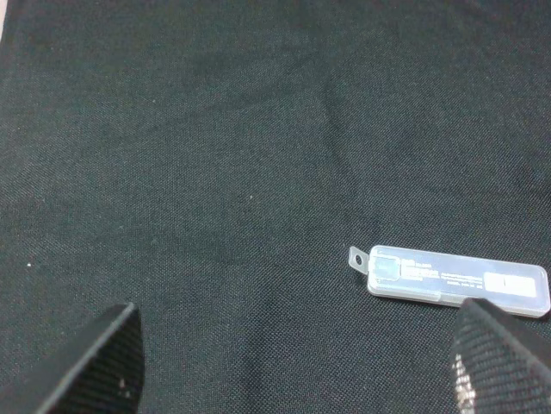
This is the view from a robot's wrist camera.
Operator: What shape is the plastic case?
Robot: It is a long, thin rectangle with rounded corners and a small tab at one end.
Operator: Camera-to-spot at [457, 282] range? Answer in millimetres.
Robot: 369 millimeters
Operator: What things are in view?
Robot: A clear plastic case, dark cloth, gripper fingers.
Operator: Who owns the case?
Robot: Can't tell from the photo.
Operator: side-to-side offset of the spot at [457, 282] from fingertips
Answer in millimetres.
Robot: 123 millimeters to the right
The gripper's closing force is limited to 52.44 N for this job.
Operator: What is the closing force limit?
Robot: The closing force limit is 52.44 N.
